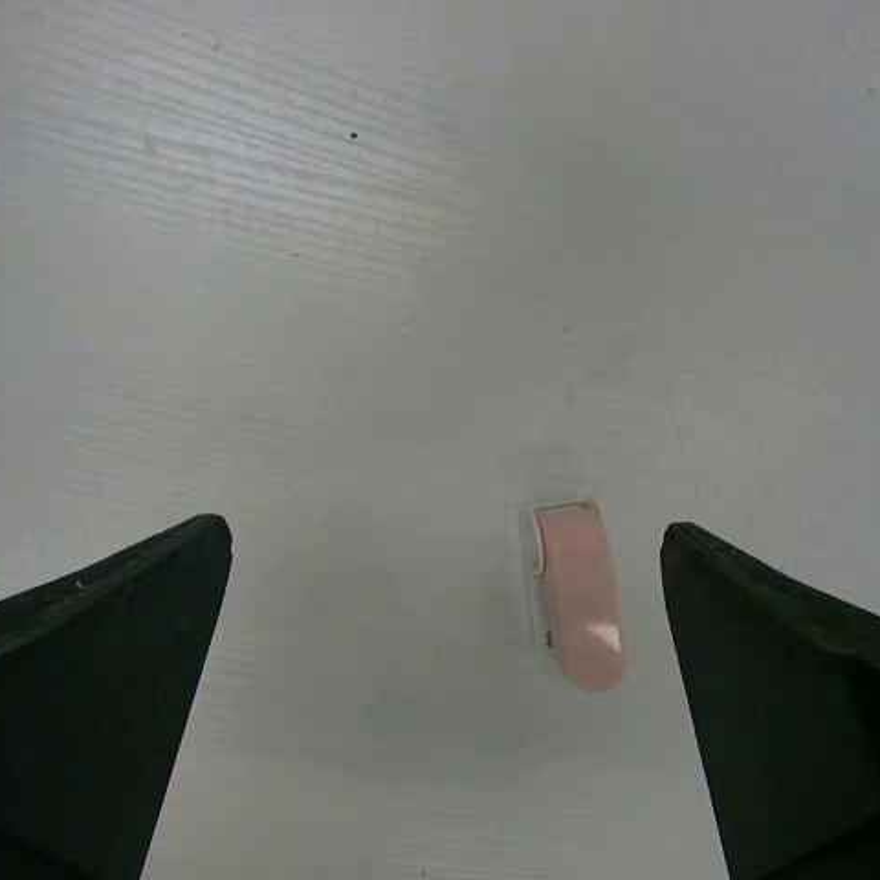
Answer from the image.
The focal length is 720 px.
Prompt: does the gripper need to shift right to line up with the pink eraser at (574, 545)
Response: yes

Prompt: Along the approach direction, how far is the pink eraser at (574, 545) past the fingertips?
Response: 5.3 centimetres

